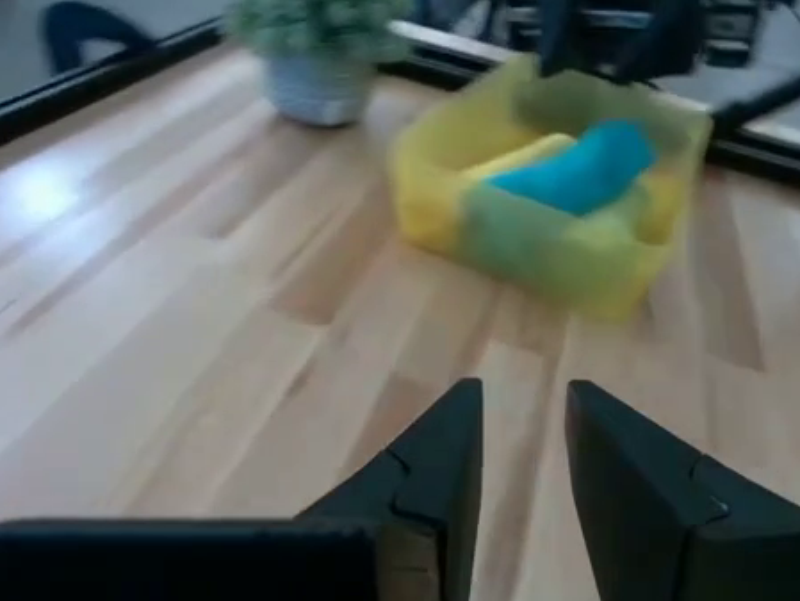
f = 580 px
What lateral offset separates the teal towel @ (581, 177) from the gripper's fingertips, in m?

right by 0.053 metres

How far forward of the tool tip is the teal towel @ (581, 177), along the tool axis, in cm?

28.5 centimetres

